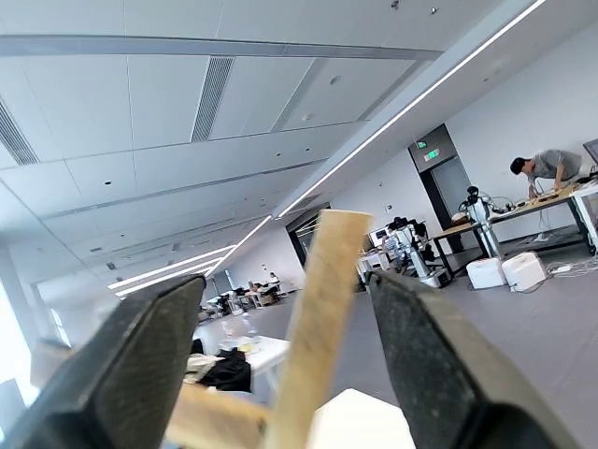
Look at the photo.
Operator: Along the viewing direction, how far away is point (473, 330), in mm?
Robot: 66 millimeters
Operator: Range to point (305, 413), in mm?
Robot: 120 millimeters
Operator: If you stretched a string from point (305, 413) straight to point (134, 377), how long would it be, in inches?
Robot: 3.3 inches
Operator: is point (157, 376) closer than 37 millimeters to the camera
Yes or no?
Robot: no
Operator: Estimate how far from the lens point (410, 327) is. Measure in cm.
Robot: 7.1 centimeters
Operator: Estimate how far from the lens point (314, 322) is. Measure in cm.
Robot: 12.0 centimeters
